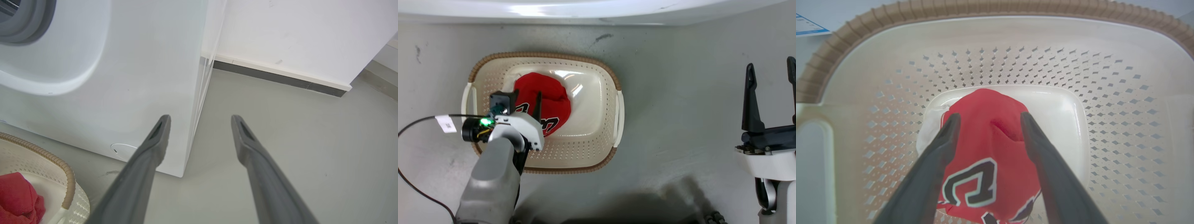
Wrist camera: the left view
**Question:** Find which of the white washing machine at column 140, row 78 and pixel column 300, row 101 lies farther from the camera. Answer in a sentence.
**Answer:** Between pixel column 300, row 101 and the white washing machine at column 140, row 78, the one that lies farther from the camera is pixel column 300, row 101.

**Question:** Range to pixel column 349, row 160? (in cm) Answer in a sentence.
**Answer:** Pixel column 349, row 160 appears at a camera distance of 52.3cm.

**Question:** How do pixel column 78, row 32 and pixel column 31, row 126 compare, which is closer to the camera? Answer in a sentence.
**Answer:** Looking at pixel column 78, row 32 and pixel column 31, row 126, what sits nearer the lens is pixel column 78, row 32.

**Question:** Which one is more in the foreground, pixel column 194, row 38 or pixel column 230, row 100? Answer in a sentence.
**Answer:** When pixel column 194, row 38 and pixel column 230, row 100 are compared by distance to the camera, the closer is pixel column 194, row 38.

**Question:** Guess how far pixel column 346, row 82 is from the lens. (in cm) Answer in a sentence.
**Answer:** Seen from the camera, pixel column 346, row 82 lies at a depth of 72.8cm.

